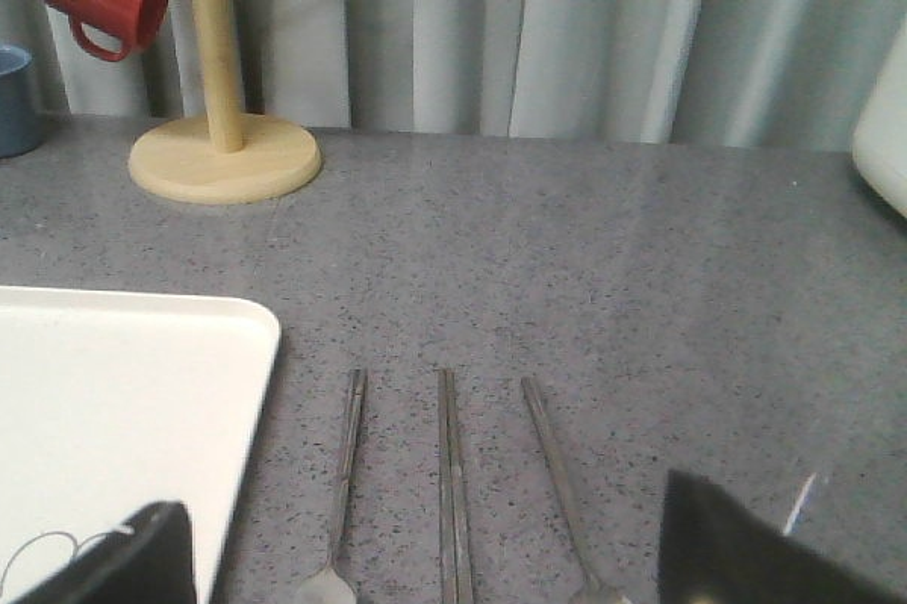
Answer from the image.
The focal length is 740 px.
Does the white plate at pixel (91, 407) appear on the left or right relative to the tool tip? Left.
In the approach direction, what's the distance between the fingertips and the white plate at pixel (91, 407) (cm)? 24.3 cm.
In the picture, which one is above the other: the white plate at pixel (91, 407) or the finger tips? The white plate at pixel (91, 407).
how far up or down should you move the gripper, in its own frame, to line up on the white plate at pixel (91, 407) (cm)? 9.1 cm down.
